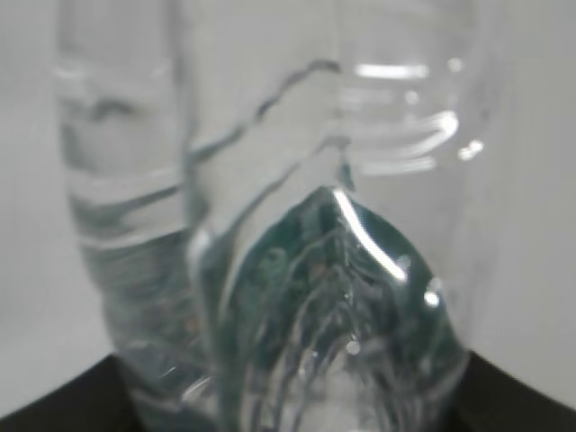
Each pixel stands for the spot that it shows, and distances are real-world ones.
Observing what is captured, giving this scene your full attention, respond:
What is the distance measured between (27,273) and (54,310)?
3.6 centimetres

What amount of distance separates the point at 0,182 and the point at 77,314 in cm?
11.1

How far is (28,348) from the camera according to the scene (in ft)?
0.921

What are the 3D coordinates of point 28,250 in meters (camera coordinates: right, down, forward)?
(-0.164, 0.032, 0.280)

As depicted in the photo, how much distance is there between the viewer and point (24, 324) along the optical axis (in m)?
0.278

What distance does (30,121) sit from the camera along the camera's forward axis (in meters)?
0.278

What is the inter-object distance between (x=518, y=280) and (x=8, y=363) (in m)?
0.347

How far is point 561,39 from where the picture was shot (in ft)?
1.187

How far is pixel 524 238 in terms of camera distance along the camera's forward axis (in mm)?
335

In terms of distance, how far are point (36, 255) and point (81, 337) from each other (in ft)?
0.252

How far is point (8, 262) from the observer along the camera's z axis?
26.6cm

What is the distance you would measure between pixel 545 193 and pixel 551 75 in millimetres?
98

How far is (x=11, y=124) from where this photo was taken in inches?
10.46

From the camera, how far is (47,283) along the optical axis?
0.294 meters

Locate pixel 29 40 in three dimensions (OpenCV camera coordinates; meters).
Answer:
(-0.161, -0.099, 0.276)

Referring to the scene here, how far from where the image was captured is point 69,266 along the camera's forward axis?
312 millimetres

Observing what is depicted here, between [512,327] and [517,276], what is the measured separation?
3.7 cm

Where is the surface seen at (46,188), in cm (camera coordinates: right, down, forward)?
(-15.9, -0.7, 29.1)
